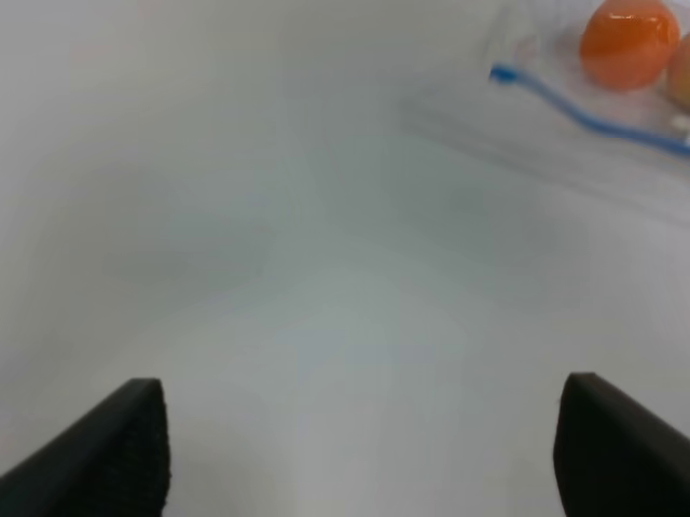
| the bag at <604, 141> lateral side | Right |
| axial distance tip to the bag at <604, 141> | 37.5 centimetres |
